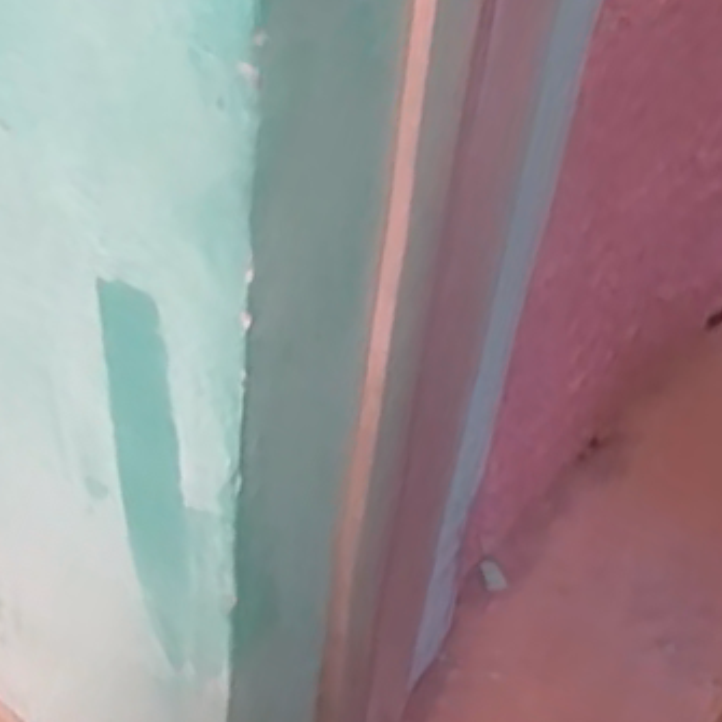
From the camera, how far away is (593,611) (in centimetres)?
114.3

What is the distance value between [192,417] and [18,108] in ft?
0.517

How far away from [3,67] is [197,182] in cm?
11.6

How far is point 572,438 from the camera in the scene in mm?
1228

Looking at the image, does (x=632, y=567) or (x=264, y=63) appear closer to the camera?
(x=264, y=63)

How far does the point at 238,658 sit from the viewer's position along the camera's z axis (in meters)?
0.686

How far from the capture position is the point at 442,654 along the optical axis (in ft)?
3.534

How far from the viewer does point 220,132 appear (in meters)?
0.454

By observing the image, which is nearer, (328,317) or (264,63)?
(264,63)

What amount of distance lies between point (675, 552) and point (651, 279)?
0.270 meters

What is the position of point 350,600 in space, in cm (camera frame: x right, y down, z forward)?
(-0.7, 15.1, 75.6)

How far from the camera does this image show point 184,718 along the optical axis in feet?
2.462

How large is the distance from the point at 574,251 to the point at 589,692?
380 mm

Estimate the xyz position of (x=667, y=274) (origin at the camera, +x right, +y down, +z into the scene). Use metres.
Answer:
(0.302, -0.084, 1.244)

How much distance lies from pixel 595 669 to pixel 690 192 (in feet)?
1.474

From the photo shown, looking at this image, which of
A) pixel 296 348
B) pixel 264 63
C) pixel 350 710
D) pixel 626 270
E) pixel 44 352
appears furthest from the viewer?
pixel 626 270

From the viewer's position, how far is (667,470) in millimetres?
1283

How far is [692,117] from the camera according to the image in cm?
106.2

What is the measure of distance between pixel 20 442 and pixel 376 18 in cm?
36.0

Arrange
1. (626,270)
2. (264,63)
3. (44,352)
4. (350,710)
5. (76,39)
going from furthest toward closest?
1. (626,270)
2. (350,710)
3. (44,352)
4. (76,39)
5. (264,63)

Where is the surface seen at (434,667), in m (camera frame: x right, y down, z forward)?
(0.065, 0.271, 1.064)

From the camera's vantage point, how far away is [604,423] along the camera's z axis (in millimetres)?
1279

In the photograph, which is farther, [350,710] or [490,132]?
[350,710]
